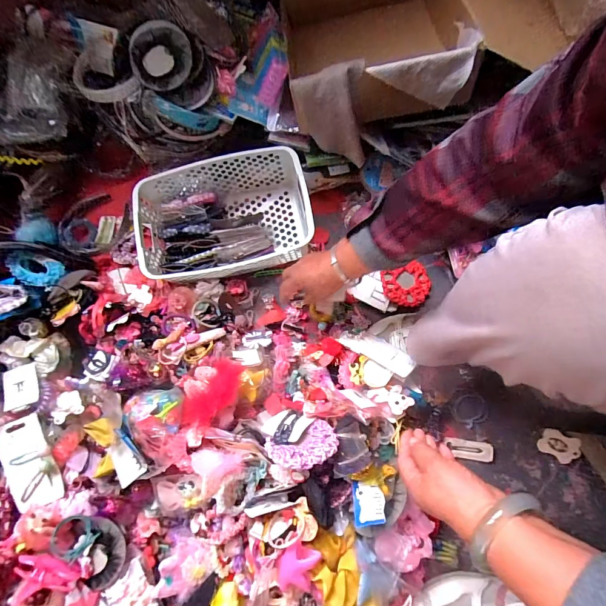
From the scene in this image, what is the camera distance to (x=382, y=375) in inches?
20.99

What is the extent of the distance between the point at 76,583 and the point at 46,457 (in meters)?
0.172

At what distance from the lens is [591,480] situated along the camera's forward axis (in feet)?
1.822

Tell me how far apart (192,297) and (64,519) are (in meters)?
0.368

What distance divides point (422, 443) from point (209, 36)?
70.7 cm

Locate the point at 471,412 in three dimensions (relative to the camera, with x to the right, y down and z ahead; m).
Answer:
(0.281, 0.182, 0.584)

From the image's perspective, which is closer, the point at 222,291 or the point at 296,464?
the point at 296,464

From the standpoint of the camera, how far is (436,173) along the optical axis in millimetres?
348

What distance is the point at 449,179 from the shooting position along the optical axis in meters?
0.340

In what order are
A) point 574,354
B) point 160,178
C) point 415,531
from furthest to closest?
point 160,178, point 415,531, point 574,354

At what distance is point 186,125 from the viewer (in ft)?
1.973

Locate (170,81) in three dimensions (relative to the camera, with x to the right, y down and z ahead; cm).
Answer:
(-21.0, -35.2, 55.8)

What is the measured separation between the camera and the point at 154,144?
0.647 metres

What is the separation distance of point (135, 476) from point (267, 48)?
2.312 ft

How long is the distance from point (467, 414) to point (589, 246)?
0.463m

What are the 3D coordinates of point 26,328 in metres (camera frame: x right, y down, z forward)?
(-0.434, 0.040, 0.552)

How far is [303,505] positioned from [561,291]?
412 mm

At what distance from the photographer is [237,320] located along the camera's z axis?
626 millimetres

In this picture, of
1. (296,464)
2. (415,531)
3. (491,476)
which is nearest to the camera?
(296,464)

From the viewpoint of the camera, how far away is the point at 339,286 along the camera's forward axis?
19.34 inches

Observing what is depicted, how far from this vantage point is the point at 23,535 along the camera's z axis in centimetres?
48.1

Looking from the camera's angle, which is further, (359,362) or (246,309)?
(246,309)

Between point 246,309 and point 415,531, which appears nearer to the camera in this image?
point 415,531
